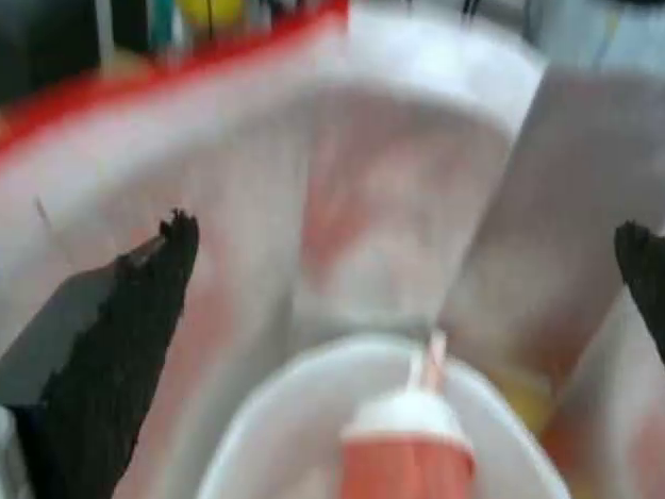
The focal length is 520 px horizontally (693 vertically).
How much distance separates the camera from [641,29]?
82.3 centimetres

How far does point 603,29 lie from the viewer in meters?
0.846

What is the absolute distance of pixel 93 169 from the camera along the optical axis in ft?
0.505

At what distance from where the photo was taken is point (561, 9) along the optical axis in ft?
2.918

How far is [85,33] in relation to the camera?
640mm

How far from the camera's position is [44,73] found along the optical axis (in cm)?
58.3

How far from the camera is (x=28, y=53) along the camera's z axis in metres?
0.551

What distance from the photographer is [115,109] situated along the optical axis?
0.507ft

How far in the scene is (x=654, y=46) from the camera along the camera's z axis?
829mm
